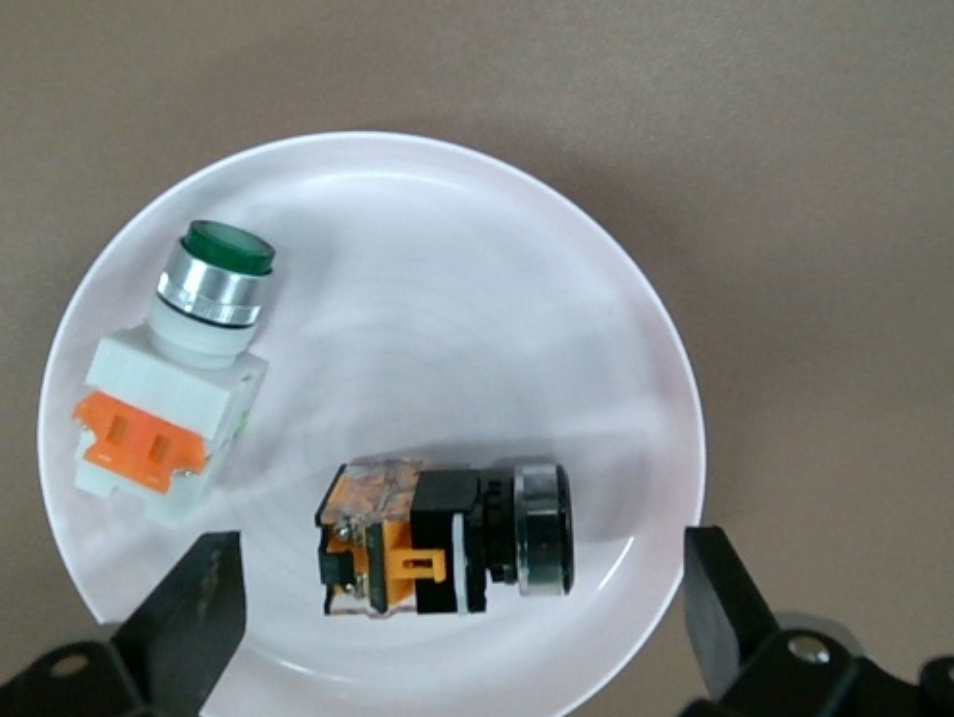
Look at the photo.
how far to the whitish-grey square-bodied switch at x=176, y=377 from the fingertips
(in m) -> Distance is 0.087m.
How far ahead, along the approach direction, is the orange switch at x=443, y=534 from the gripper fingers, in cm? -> 2.7cm forward.
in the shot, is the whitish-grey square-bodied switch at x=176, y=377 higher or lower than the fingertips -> In the shot, the whitish-grey square-bodied switch at x=176, y=377 appears higher than the fingertips.
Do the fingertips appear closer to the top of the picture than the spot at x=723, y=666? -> Yes.
